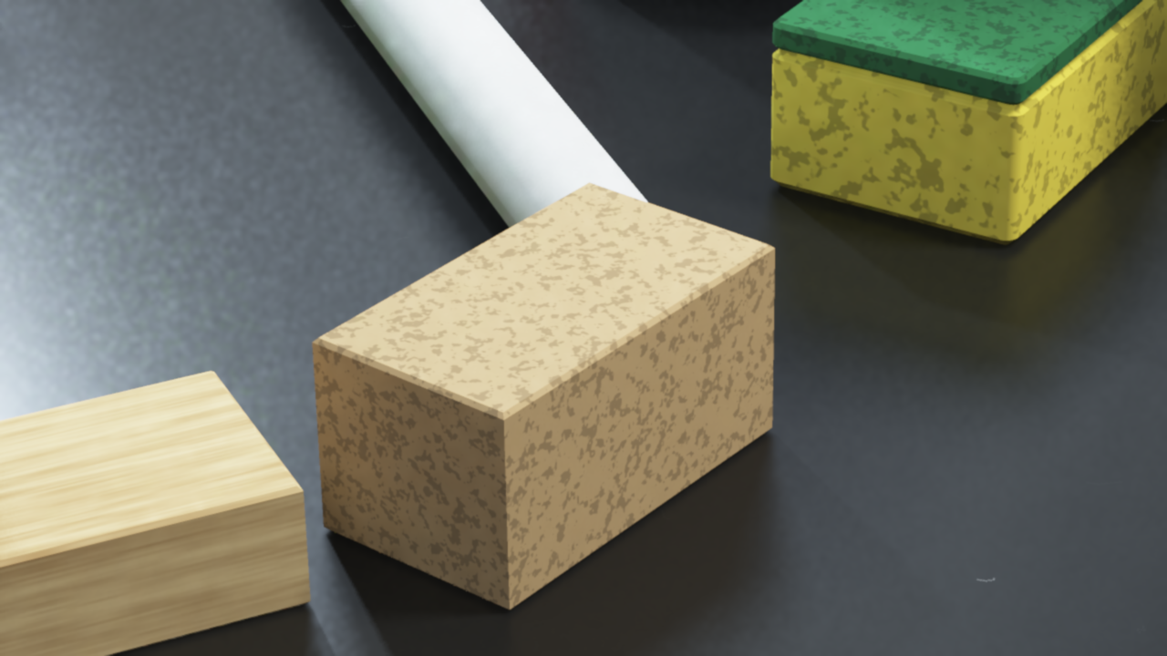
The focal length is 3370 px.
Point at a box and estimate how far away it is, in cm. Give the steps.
Pixel: (544, 391)
Endpoints: (324, 525), (774, 266)
Apparent size = √((774 - 324)² + (525 - 266)²) = 519 px
Real size ≈ 9.3 cm
Depth = focal length · real size / apparent size = 3370 · 9.3 / 519 = 60.4 cm
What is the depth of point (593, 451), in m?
0.577
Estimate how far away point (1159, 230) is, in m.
0.690
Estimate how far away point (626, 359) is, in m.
0.577
